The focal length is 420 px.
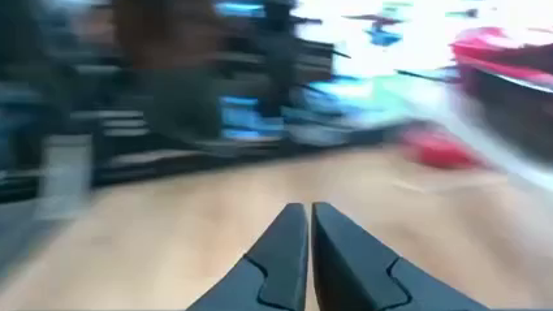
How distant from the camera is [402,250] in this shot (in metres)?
0.43

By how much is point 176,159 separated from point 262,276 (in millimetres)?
710

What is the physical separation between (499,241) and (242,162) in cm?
44.3

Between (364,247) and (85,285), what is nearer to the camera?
(364,247)

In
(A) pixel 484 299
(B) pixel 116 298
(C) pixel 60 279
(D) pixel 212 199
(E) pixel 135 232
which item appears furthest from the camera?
(D) pixel 212 199

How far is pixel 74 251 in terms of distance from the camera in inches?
21.21

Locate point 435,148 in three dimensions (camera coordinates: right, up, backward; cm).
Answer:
(23.4, 1.0, -62.6)

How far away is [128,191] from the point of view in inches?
28.11

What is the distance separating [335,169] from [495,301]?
343mm

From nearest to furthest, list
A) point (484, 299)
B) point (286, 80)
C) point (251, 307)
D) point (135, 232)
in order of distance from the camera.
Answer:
point (251, 307), point (484, 299), point (135, 232), point (286, 80)

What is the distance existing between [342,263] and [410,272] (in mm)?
12

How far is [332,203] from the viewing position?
0.56 meters

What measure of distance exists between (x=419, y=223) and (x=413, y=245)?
0.05 metres

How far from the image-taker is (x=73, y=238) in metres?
0.58

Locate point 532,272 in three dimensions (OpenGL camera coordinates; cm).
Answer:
(22.4, -10.3, -36.8)

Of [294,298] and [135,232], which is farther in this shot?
[135,232]

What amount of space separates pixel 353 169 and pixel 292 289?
1.958 feet

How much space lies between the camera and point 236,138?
2.443ft

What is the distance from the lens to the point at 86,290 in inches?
17.74

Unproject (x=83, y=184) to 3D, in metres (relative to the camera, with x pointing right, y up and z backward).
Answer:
(-0.341, -0.051, -0.750)

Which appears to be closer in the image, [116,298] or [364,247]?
[364,247]

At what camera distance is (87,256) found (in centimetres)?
52.2

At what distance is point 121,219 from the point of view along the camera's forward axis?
61.2 centimetres
